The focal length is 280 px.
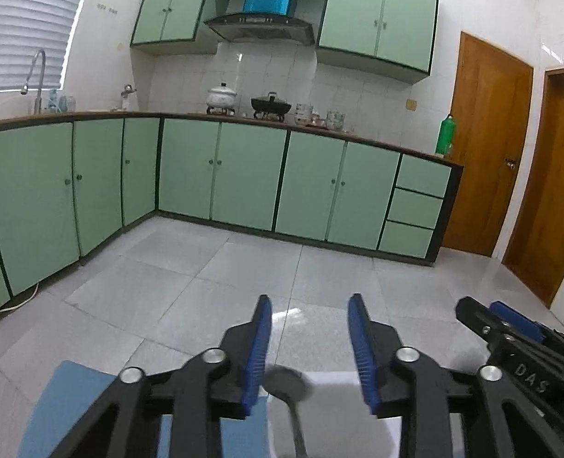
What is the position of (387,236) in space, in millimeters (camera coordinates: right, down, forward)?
(713, 53, 1824)

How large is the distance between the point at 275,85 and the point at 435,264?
189.8 cm

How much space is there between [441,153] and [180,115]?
1873 mm

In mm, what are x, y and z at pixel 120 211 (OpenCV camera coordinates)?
(-1009, -110, 1550)

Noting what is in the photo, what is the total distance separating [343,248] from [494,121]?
1.80 meters

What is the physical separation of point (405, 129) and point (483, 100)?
2.730 ft

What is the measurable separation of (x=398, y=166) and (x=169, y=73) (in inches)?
82.99

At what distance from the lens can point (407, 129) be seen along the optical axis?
2.04 metres

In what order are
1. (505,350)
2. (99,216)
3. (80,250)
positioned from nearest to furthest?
(505,350) < (80,250) < (99,216)

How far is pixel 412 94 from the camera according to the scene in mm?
1930

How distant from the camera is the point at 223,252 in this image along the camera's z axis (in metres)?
1.67

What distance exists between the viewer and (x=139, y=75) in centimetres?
199.1

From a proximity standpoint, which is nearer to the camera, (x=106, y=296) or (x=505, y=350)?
(x=505, y=350)

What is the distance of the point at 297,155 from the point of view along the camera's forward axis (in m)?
1.74

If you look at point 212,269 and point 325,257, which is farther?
point 325,257

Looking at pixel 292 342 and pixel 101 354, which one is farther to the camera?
pixel 292 342

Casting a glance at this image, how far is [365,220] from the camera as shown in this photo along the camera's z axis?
1813 millimetres

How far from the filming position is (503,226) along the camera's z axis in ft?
6.98

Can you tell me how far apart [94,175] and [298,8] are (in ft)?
6.51

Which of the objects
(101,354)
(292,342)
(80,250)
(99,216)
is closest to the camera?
(101,354)

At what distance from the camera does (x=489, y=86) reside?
1746mm

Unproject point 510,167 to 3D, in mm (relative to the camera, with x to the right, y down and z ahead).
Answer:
(2097, -580, 1941)

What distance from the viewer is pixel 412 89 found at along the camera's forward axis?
1916 mm
